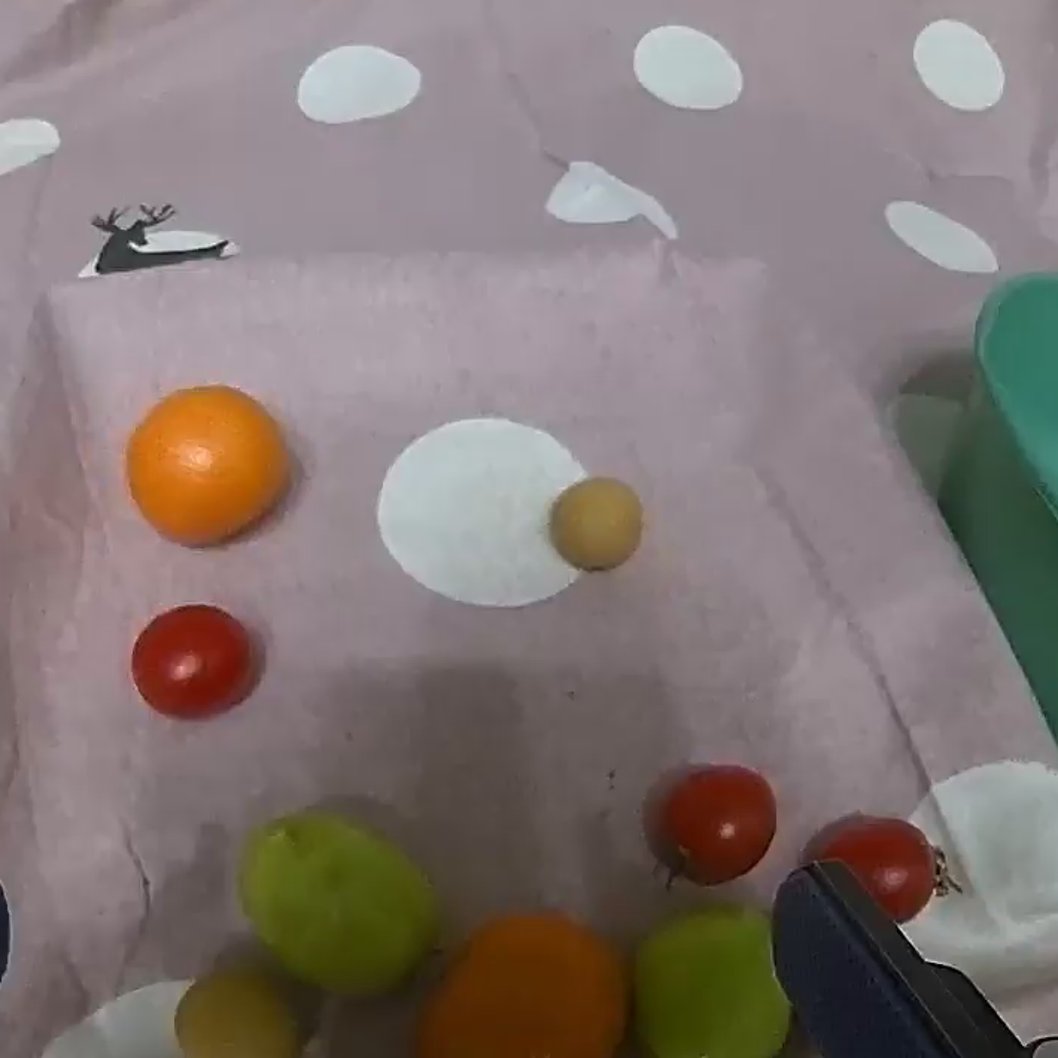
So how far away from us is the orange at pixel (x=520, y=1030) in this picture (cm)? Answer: It's roughly 15.6 centimeters from the lens.
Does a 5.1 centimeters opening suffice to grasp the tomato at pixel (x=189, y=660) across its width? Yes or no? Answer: Yes.
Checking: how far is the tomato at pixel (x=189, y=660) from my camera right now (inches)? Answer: 8.8 inches or so.
